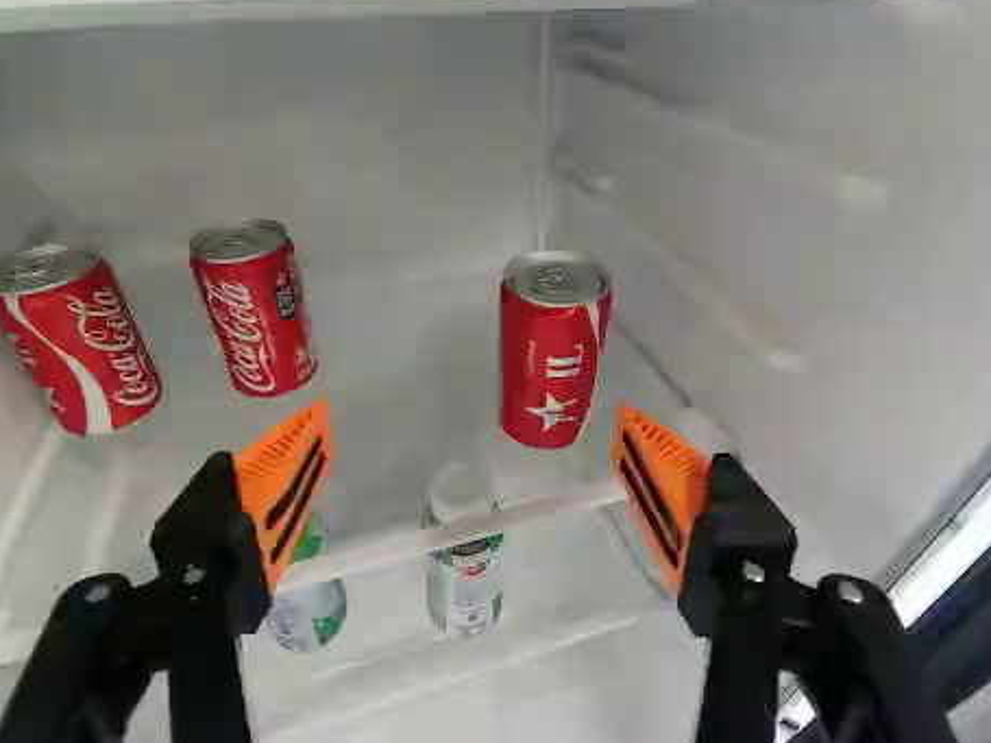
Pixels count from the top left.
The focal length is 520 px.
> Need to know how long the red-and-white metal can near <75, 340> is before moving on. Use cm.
Roughly 11.2 centimetres at its longest.
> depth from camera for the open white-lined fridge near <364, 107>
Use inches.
Maybe 15.8 inches.
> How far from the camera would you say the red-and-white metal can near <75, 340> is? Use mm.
Depth: 275 millimetres.
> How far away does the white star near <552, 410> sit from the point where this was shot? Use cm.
Its depth is about 28.4 centimetres.
